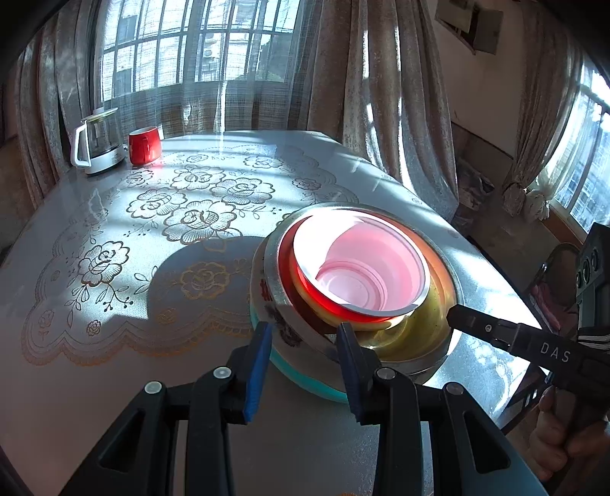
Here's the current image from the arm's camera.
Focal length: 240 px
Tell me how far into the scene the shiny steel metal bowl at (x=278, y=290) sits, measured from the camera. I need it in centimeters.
15.3 cm
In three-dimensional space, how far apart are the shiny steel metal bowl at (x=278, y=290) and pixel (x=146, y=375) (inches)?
5.6 in
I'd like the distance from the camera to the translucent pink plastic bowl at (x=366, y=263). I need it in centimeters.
22.8 cm
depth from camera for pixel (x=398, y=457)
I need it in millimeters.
40 mm
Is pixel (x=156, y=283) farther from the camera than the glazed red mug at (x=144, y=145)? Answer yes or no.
No
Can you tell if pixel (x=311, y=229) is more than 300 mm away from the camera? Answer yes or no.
No
